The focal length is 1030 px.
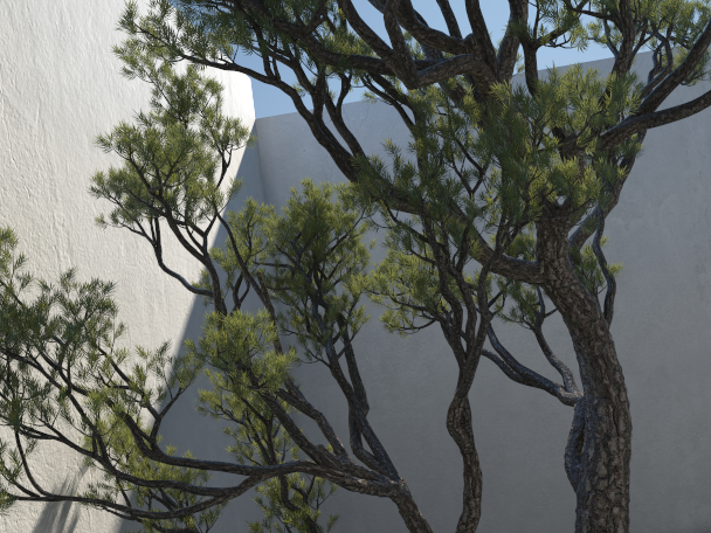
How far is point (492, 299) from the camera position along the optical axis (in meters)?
3.84

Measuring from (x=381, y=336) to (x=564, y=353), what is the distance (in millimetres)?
1072

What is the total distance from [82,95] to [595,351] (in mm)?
2145

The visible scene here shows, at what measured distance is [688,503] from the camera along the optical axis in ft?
18.7

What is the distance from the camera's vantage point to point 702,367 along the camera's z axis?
226 inches

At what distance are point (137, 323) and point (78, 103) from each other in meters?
0.86

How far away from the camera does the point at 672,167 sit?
5.89m

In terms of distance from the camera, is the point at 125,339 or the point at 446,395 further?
the point at 446,395

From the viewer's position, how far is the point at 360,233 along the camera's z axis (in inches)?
154

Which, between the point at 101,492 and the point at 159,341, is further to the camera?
the point at 159,341

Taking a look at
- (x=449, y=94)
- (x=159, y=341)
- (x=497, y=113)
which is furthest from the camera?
(x=159, y=341)

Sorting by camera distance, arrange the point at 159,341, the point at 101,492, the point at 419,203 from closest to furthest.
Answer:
the point at 419,203
the point at 101,492
the point at 159,341

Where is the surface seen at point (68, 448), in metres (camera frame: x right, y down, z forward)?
(-0.94, 0.60, 3.39)

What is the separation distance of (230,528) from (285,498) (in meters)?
1.62

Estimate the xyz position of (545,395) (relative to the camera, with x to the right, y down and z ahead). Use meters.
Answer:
(1.10, 0.74, 5.90)

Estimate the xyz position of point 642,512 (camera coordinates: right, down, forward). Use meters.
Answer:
(1.63, 1.39, 5.73)

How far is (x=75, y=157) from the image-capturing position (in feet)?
12.5

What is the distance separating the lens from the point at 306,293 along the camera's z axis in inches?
145

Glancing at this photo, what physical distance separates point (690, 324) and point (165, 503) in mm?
3553

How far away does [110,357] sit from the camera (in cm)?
267

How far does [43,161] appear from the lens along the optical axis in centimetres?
356

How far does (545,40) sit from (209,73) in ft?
10.8

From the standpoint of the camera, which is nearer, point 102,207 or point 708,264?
point 102,207
